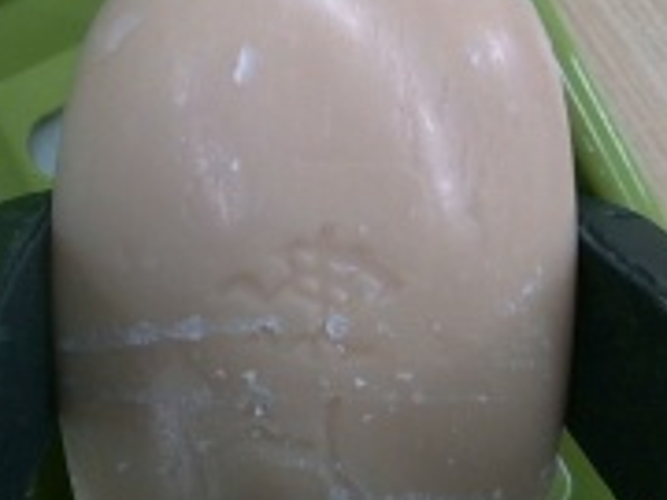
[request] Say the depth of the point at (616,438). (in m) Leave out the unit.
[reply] 0.086
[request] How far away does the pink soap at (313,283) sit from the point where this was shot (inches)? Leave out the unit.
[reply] 3.1
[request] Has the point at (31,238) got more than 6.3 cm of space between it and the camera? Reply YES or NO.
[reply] YES
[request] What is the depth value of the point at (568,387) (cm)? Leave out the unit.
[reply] 9.4
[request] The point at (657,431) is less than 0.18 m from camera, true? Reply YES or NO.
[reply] YES
